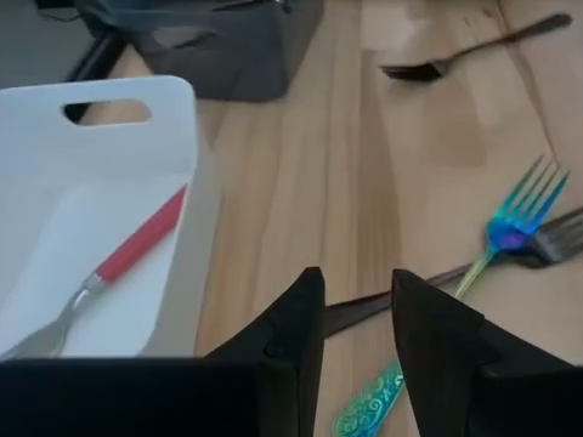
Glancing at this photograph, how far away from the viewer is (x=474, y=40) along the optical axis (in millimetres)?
352

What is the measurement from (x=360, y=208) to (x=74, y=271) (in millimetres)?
189

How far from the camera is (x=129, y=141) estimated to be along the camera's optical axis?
281 mm

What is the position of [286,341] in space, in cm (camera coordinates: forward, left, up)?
(6.5, 0.1, -2.0)

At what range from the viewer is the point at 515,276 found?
0.216m

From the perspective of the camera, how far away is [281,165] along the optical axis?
298 mm

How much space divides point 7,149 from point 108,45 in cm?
18.8

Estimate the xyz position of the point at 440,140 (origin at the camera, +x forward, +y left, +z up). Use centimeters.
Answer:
(28.7, -11.2, 5.9)

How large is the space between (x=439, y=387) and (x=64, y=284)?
9.97 inches

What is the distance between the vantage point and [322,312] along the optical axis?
0.272 feet

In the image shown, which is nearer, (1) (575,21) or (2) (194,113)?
(2) (194,113)

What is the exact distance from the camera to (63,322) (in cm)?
24.1

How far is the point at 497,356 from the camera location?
5.8cm

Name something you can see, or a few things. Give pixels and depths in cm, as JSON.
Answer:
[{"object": "blue-teal fork", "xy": [511, 225], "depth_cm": 22.4}, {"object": "dark fork", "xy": [572, 231], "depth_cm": 22.1}]

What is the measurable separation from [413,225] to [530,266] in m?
0.073

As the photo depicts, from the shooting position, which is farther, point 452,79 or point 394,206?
point 452,79

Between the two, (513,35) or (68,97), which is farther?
(513,35)

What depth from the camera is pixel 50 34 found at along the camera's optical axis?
2.275 meters
